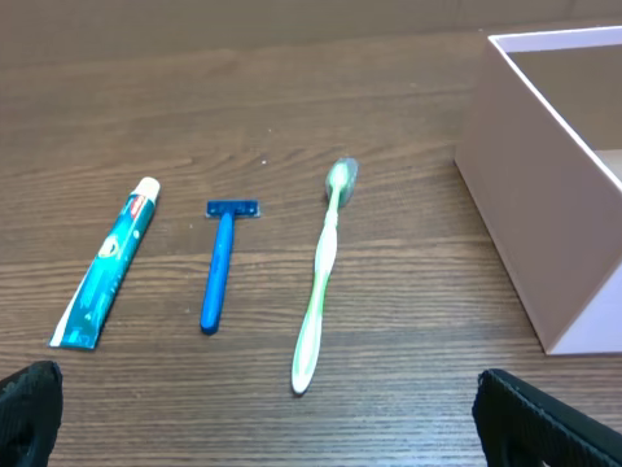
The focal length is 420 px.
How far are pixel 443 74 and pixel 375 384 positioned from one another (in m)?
0.376

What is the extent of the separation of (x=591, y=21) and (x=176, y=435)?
66.5 centimetres

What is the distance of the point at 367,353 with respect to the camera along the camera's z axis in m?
0.247

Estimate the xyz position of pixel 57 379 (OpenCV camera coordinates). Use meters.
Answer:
(-0.058, 0.033, 0.091)

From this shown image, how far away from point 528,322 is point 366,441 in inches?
4.86

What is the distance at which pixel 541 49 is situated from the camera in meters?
0.308

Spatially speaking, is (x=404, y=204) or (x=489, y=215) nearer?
(x=489, y=215)

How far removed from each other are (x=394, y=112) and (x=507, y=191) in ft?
0.585

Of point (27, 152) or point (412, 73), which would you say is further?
point (412, 73)

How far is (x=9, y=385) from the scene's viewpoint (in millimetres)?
73

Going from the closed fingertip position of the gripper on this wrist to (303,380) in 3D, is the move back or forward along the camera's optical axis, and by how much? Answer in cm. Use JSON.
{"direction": "forward", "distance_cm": 13.6}

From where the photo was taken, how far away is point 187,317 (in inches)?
10.40

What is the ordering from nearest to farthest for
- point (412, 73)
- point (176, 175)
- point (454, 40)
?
point (176, 175) → point (412, 73) → point (454, 40)

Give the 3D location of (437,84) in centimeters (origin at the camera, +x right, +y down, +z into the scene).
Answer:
(13.5, -16.0, 46.6)

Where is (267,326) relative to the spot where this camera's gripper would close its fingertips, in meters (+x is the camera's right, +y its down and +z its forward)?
(-0.018, 0.023, 0.165)

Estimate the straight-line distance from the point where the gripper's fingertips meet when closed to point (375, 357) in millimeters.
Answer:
161

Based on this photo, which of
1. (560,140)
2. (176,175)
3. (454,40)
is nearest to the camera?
(560,140)

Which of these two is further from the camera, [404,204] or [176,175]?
[176,175]

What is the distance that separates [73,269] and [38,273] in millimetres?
26

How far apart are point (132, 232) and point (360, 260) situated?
164 millimetres

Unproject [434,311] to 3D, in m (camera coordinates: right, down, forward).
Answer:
(0.075, 0.048, 0.266)

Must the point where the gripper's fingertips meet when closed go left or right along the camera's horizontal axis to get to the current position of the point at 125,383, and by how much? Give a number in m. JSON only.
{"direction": "left", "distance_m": 0.098}

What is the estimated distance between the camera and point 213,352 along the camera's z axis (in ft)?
0.811

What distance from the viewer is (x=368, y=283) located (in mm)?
282

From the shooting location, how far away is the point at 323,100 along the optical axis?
1.477 ft

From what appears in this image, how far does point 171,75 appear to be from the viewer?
50.7cm

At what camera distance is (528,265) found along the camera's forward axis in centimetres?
26.7
